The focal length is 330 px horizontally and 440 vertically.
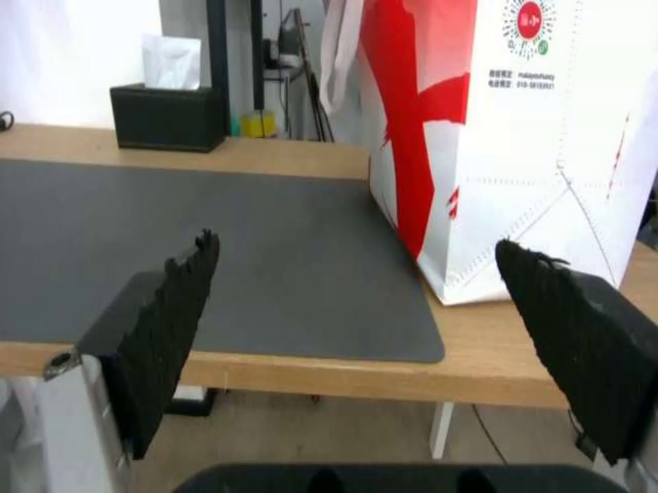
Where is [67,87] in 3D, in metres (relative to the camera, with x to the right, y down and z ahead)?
(-0.675, -0.306, 0.830)

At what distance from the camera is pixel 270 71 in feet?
6.298

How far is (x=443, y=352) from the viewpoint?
0.912ft

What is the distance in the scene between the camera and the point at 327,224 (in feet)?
1.540

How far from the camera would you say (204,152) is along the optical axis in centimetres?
71.3

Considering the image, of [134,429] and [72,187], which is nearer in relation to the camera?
[134,429]

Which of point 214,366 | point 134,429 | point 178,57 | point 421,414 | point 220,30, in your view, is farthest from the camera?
point 421,414

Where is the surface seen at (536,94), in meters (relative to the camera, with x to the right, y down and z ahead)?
(0.168, -0.094, 0.267)

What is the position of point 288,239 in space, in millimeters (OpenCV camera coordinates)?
(-57, -8, 436)

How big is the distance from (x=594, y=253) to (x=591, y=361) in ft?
0.978

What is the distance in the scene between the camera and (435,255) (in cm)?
31.7

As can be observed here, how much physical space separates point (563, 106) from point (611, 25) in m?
0.053

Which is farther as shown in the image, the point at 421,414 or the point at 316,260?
the point at 421,414

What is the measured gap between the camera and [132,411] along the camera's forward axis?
0.251 ft

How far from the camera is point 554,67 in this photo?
0.262 metres

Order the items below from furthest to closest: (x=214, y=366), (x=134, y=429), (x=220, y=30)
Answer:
(x=220, y=30)
(x=214, y=366)
(x=134, y=429)

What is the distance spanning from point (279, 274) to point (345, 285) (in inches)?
3.00

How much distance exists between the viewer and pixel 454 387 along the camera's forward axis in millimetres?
263

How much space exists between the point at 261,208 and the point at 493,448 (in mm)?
1156

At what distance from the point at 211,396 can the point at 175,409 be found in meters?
0.130

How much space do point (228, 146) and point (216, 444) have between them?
2.701ft

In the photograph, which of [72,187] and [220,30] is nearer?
[72,187]

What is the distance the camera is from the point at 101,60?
0.807 metres
